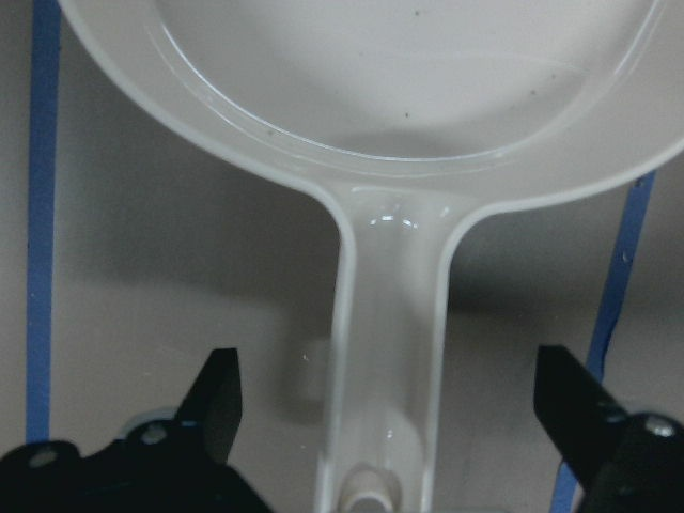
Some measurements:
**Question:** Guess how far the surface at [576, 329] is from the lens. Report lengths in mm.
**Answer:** 213

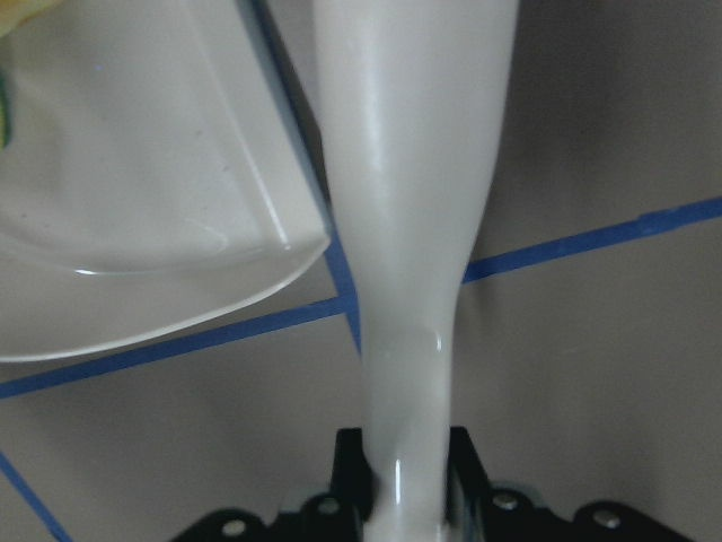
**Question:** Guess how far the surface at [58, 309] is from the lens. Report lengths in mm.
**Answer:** 257

